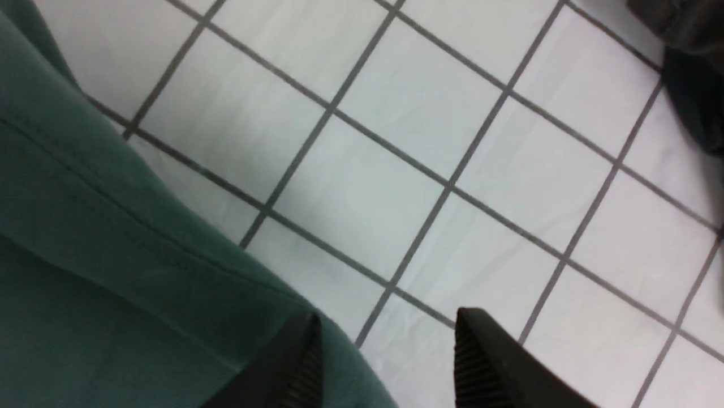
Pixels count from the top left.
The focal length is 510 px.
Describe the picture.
A dark green cloth lies on a white surface with a grid of dark lines, with another dark item at the upper right and black gripper fingers at the bottom edge.
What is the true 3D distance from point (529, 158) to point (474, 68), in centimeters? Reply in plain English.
~3.6 centimeters
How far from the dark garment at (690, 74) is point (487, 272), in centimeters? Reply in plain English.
roughly 10.8 centimeters
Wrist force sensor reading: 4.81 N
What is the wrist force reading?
4.81 N
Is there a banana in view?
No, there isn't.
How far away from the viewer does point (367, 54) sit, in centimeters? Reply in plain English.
Close to 17.1 centimeters.
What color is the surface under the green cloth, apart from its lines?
White
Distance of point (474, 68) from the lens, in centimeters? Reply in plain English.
Its depth is about 17.7 centimeters.
